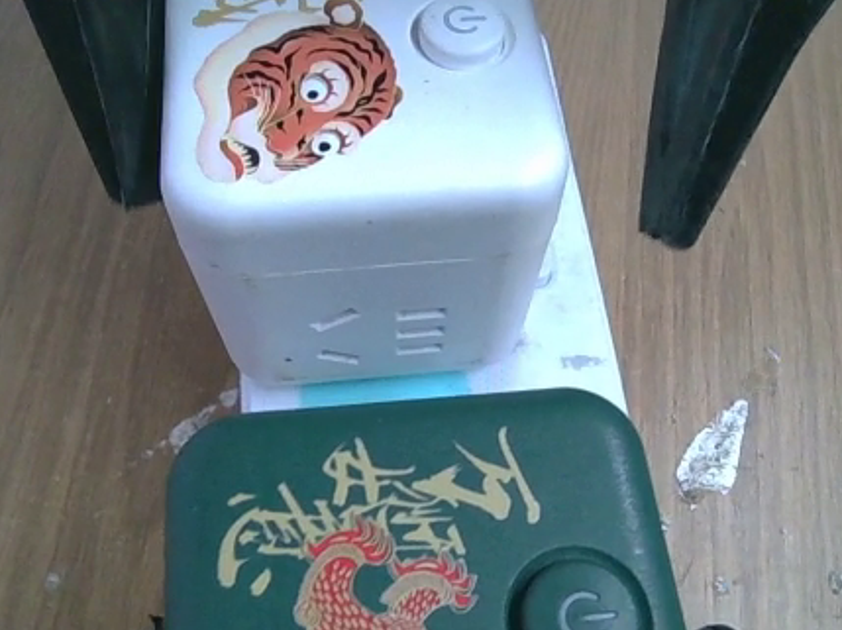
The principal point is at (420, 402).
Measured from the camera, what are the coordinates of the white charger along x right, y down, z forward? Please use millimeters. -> (-7, -35, 103)
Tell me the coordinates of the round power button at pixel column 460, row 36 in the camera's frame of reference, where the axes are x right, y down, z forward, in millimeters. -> (6, -52, 108)
